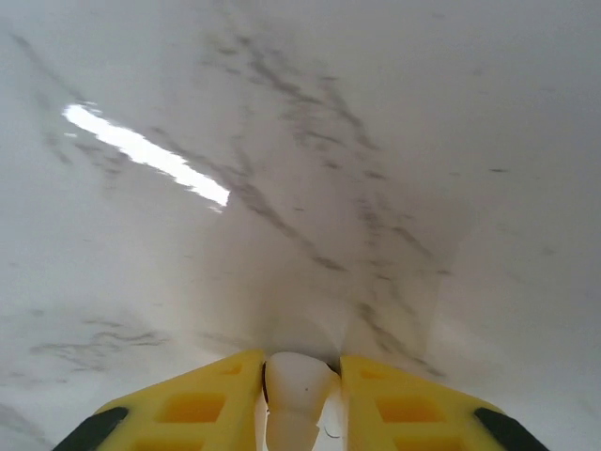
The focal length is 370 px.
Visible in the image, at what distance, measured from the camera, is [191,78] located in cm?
6.4

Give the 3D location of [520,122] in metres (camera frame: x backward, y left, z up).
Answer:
(-0.061, -0.037, 0.017)

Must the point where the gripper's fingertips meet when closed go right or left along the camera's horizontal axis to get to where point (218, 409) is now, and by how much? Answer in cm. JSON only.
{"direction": "left", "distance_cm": 1.7}

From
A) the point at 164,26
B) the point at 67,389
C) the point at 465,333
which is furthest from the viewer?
the point at 67,389

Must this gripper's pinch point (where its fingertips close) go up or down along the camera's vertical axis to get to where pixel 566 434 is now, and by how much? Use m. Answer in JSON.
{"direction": "down", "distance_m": 0.019}

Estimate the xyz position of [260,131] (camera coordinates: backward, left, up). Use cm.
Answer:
(-6.7, 0.8, 1.7)

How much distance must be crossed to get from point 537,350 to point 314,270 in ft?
0.18

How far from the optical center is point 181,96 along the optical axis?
6.6 centimetres

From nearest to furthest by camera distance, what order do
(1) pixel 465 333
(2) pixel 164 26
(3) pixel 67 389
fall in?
(2) pixel 164 26
(1) pixel 465 333
(3) pixel 67 389

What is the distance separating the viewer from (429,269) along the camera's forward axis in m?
0.08

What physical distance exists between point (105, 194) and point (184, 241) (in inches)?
0.76

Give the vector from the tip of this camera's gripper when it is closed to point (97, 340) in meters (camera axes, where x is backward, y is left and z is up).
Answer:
(-0.006, 0.057, 0.004)

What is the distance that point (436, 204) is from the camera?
0.07 meters

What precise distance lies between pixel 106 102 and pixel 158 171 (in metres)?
0.01

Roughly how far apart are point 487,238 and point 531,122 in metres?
0.02

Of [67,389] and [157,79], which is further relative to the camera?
[67,389]

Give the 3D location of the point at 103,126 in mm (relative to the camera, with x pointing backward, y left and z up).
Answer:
(-71, 39, 19)

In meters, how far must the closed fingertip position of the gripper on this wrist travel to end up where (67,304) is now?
0.06

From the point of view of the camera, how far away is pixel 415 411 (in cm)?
7.0

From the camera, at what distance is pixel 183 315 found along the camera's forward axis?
91 mm

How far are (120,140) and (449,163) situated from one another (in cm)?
6.3

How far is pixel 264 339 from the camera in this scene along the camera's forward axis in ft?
0.30

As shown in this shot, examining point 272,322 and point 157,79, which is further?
point 272,322

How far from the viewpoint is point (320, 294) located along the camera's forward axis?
0.08 meters

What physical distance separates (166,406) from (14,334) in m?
0.07

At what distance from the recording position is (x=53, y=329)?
0.10 m

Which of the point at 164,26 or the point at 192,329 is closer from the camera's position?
the point at 164,26
